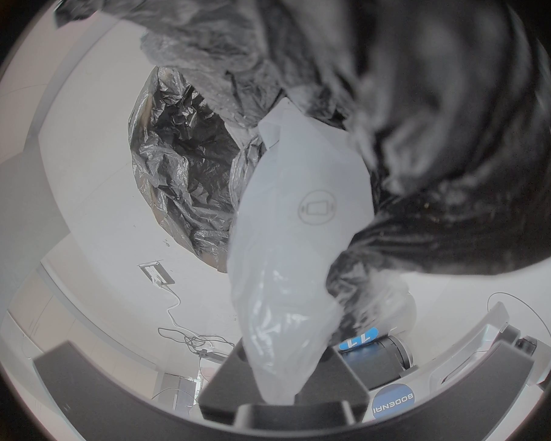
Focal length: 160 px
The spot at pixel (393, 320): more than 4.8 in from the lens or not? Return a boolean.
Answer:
true
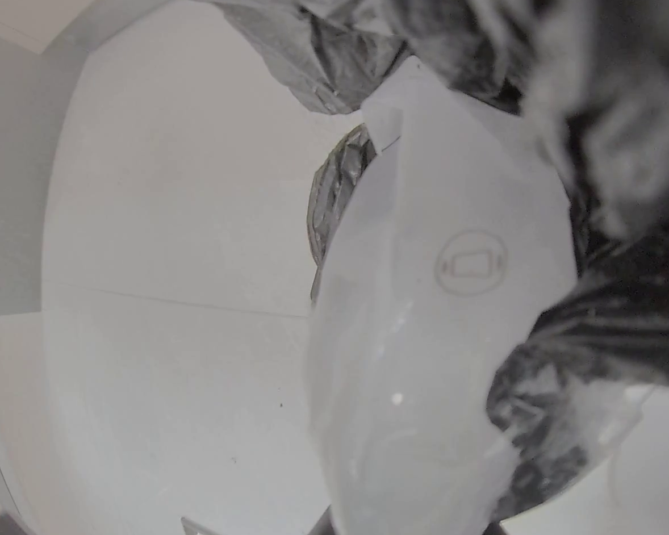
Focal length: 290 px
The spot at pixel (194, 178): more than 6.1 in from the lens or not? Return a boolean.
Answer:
true
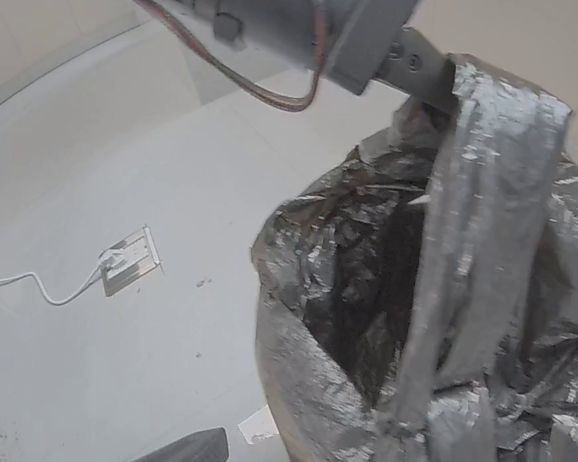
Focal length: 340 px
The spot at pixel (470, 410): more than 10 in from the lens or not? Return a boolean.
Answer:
false
